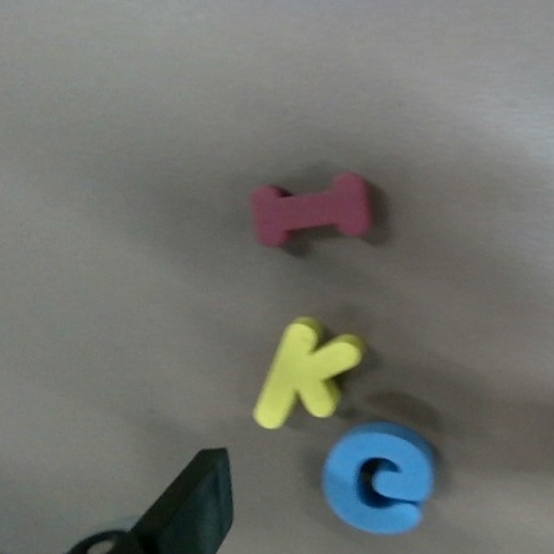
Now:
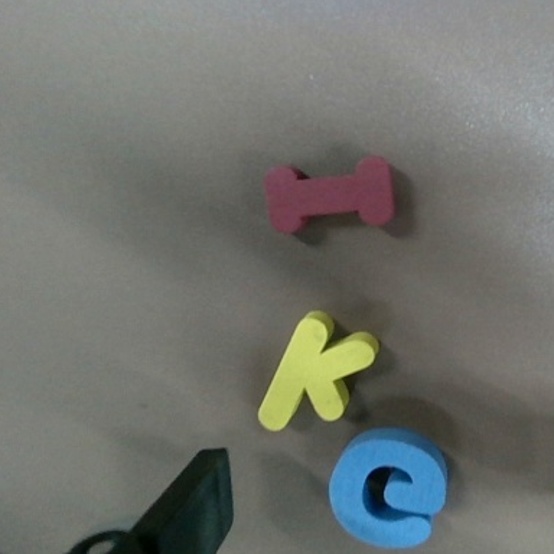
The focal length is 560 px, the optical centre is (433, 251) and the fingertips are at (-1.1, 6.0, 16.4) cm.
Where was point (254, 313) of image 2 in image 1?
[246, 319]
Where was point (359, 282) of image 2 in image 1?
[343, 288]
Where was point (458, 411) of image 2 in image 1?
[443, 405]
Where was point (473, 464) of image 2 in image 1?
[460, 453]
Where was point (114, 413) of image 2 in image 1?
[124, 406]
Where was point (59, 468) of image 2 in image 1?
[78, 454]
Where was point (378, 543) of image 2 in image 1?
[371, 529]
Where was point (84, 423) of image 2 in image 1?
[97, 416]
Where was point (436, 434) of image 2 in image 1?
[422, 427]
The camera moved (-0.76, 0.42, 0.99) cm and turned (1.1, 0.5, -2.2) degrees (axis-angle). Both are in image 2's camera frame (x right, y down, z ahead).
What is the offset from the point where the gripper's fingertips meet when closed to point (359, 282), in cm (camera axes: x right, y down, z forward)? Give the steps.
In image 1: (343, 288)
Lens distortion: small
With the camera's turn undone = (343, 288) rotated by (-1.1, -0.5, 2.2) degrees = (336, 295)
Disparity in x = 336 − 359 = -23 px
Pixels from centre = 336 − 433 = -97 px
Depth = (focal length × move right − pixels from centre × move ahead) ÷ disparity = (560 × (-0.76) − (-97) × 0.99) ÷ (-23) = (-425.6 − (-96.03)) ÷ (-23) = -329.57 ÷ (-23) = 14.3 cm
Right of the camera = (x − centre x) × depth ÷ focal length = (359 − 433) × 14.3 ÷ 560 = -1.9 cm
Down from the camera = (y − centre y) × depth ÷ focal length = (282 − 251) × 14.3 ÷ 560 = 0.8 cm
Offset = (right, down, depth) − fingertips = (-1.9, 0.8, 14.3) − (-1.1, 6.0, 16.4) = (-0.8, -5.2, -2.1) cm
Between the fingers? no
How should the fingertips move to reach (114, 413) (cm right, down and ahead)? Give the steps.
In image 1: (124, 406)
Lens distortion: small
With the camera's turn undone = (124, 406) rotated by (-1.1, -0.5, 2.2) degrees = (110, 406)
Disparity in y = 406 − 413 = -7 px, too small to triangulate
Depth ≈ 15.1 cm
Right of the camera = (x − centre x) × depth ÷ focal length = (114 − 433) × 15.1 ÷ 560 = -8.6 cm
Down from the camera = (y − centre y) × depth ÷ focal length = (413 − 251) × 15.1 ÷ 560 = 4.4 cm
Offset = (right, down, depth) − fingertips = (-8.6, 4.4, 15.1) − (-1.1, 6.0, 16.4) = (-7.5, -1.6, -1.3) cm
Between the fingers? no
